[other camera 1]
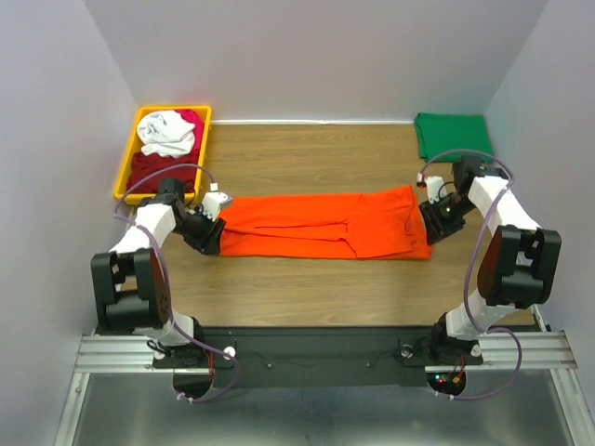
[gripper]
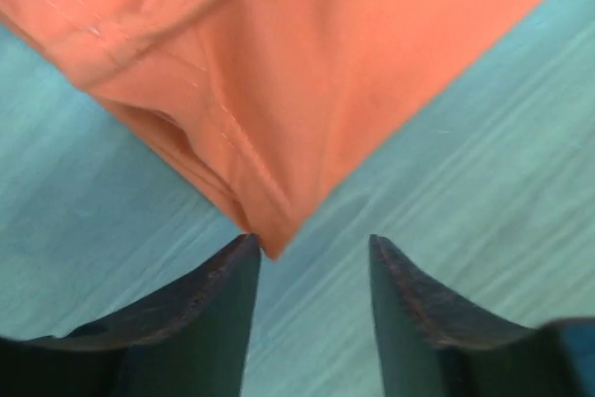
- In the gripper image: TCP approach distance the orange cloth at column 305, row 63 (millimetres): 48
